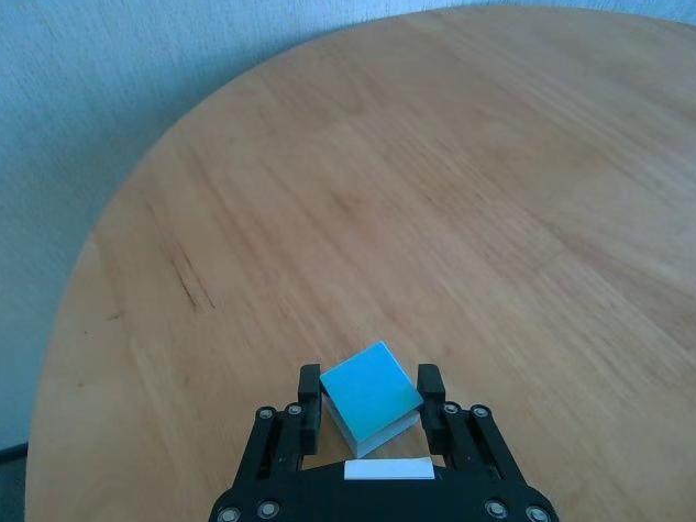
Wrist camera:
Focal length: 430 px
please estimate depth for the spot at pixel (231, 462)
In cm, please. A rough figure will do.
Somewhere near 18 centimeters.
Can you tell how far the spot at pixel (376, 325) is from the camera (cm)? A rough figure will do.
Roughly 22 centimeters.
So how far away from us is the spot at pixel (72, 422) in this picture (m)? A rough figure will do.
That's 0.19 meters.
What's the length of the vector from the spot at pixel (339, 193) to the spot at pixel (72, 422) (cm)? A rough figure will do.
Roughly 18 centimeters.
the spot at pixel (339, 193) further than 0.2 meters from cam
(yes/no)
Yes.
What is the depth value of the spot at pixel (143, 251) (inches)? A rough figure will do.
Roughly 10 inches.
